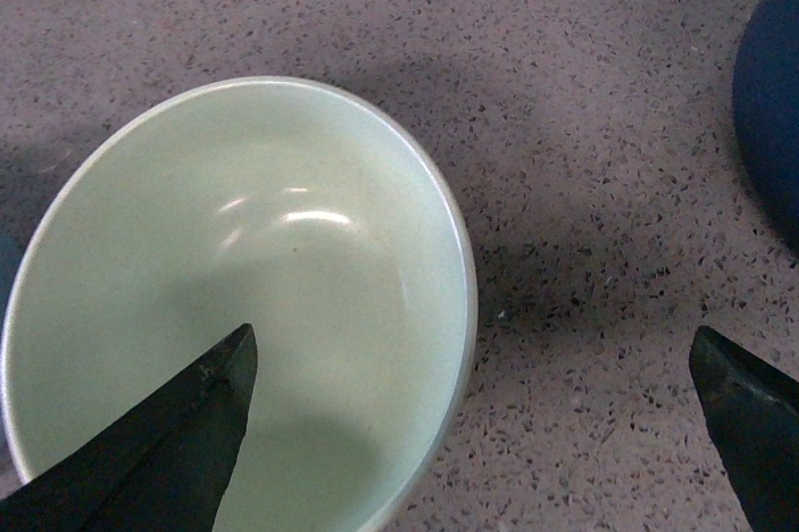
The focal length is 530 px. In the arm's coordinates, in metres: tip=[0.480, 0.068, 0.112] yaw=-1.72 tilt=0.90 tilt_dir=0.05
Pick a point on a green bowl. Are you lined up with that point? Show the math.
Green bowl: pixel (272, 204)
Where the gripper would land, going straight down: (473, 350)
Error right in the picture ≈ -0.074 m
Error up in the picture ≈ 0.055 m
Picture right, in the arm's axes = (cos(yaw), sin(yaw)) = (cos(-1.72), sin(-1.72)) = (-0.149, -0.989)
Picture up, in the arm's axes = (-sin(yaw), cos(yaw)) = (0.989, -0.149)
Move = error right × picture right + error up × picture up = -0.074 × (-0.149, -0.989) + 0.055 × (0.989, -0.149) = (0.065, 0.065) m
New position = tip + move = (0.480, 0.068) + (0.065, 0.065) = (0.545, 0.133) m
Length of the move = √(0.065² + 0.065²) = 0.092 m
Lined up (within 0.02 m)? 0.092 ≥ 0.02, so no
